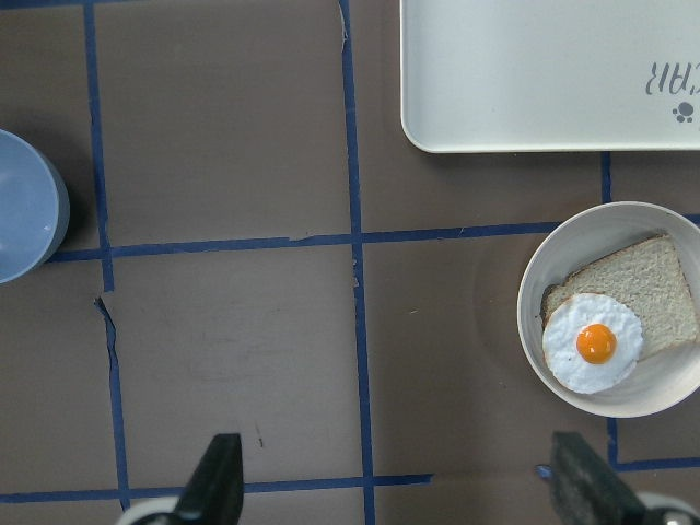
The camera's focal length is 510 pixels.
Q: Determine the physical width of the fried egg. Tell me briefly.
A: 3.5 inches
Q: Distance of the blue bowl from the lens? Answer in a sentence.
A: It's roughly 18.9 inches from the lens.
Q: Find the depth of the fried egg. Tell me briefly.
A: Approximately 18.0 inches.
